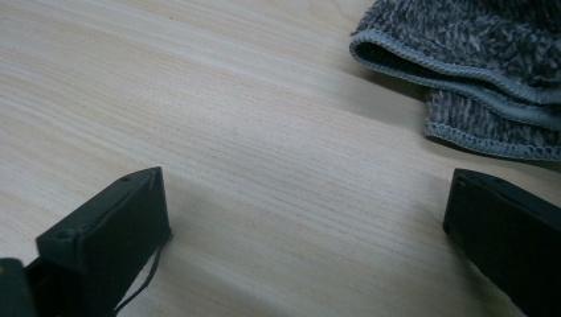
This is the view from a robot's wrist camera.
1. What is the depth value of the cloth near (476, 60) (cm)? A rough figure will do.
10cm
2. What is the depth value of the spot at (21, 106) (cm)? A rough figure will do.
12cm
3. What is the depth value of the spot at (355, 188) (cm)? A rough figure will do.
10cm
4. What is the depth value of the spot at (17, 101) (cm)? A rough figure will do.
12cm
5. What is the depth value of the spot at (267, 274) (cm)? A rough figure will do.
9cm
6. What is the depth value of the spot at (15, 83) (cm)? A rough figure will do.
13cm
